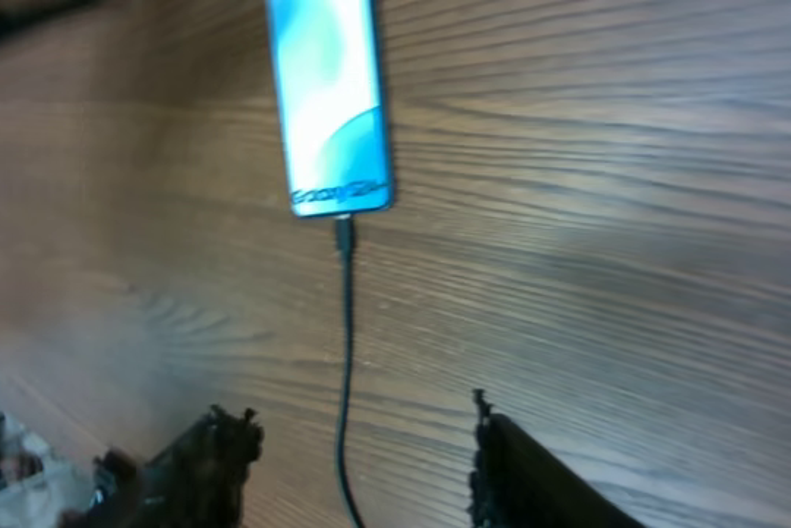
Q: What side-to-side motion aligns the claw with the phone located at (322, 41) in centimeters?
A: 2.7 to the left
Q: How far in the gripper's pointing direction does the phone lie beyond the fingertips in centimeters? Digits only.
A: 23.5
